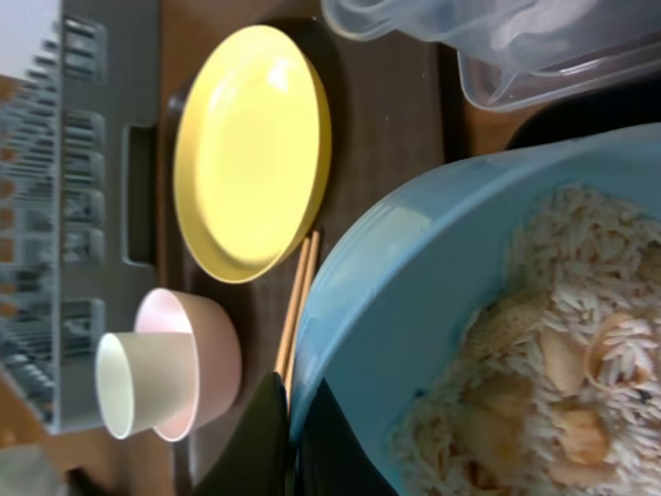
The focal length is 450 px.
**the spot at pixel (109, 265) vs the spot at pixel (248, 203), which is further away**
The spot at pixel (109, 265).

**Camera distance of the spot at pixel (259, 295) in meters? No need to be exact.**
0.33 m.

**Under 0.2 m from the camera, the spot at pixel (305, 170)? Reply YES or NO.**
NO.

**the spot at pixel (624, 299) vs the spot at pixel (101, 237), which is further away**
The spot at pixel (101, 237).

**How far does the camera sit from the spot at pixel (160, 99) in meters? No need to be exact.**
0.47 m.

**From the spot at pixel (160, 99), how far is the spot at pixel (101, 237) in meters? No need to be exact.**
0.16 m.

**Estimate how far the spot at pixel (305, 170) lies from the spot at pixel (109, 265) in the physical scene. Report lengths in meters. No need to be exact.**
0.26 m.

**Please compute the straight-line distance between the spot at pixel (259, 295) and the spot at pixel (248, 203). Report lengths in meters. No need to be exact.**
0.07 m.

